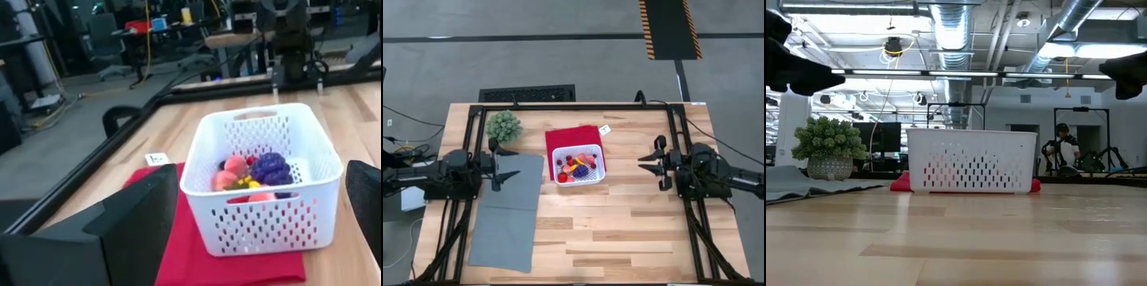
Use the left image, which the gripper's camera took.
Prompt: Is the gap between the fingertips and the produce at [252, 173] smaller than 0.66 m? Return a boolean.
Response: True

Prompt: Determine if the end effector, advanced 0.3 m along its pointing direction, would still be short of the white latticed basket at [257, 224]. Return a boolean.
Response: False

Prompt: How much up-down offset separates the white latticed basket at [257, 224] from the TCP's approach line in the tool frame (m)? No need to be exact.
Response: Down 0.13 m

